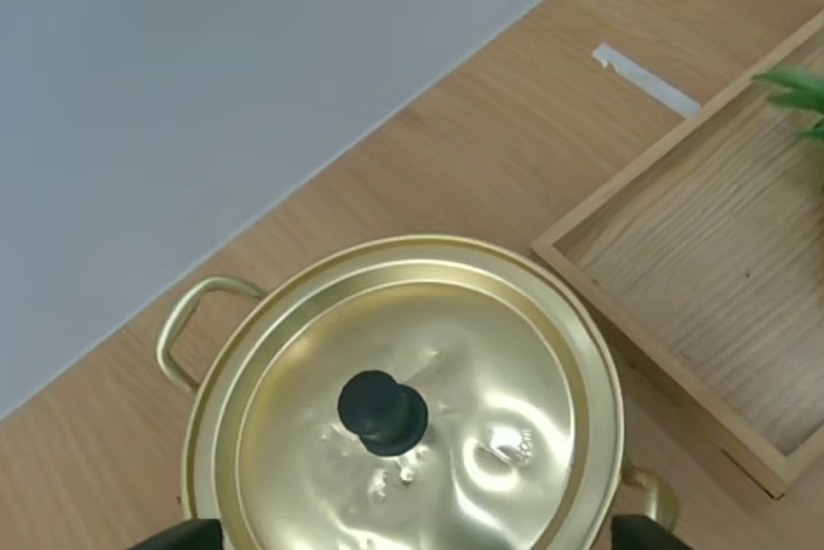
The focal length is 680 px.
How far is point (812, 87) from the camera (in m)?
0.31
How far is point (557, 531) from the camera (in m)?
0.23
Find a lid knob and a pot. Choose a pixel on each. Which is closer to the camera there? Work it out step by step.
Lid knob: pixel (381, 411), depth ≈ 22.7 cm
Pot: pixel (204, 486), depth ≈ 25.8 cm
Depths: 22.7 < 25.8
Answer: lid knob
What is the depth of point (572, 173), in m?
0.37
